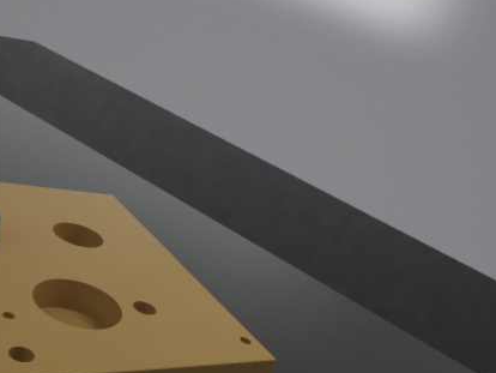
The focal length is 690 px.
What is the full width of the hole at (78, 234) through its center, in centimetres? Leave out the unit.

3.5

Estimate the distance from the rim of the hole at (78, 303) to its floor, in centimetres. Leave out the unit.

1.9

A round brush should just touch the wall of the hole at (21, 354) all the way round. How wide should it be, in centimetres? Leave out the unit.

1.2

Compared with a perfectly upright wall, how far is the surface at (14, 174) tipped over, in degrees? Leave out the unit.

90

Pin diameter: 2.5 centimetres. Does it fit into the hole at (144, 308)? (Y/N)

N

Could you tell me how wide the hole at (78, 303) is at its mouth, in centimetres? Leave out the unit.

5.0

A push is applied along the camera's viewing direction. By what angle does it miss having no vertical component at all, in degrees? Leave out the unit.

15

